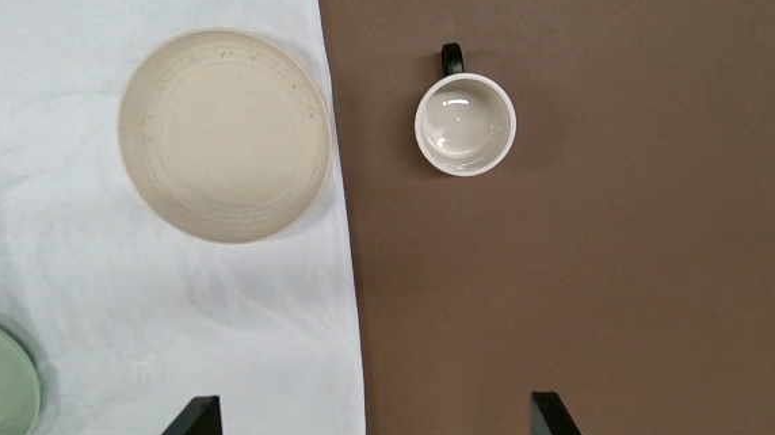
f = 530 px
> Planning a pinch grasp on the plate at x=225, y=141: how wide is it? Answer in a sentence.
For the plate at x=225, y=141, the width is 8.9 inches.
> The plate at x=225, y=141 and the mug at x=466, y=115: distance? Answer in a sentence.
The Euclidean distance from the plate at x=225, y=141 to the mug at x=466, y=115 measures 10.4 inches.
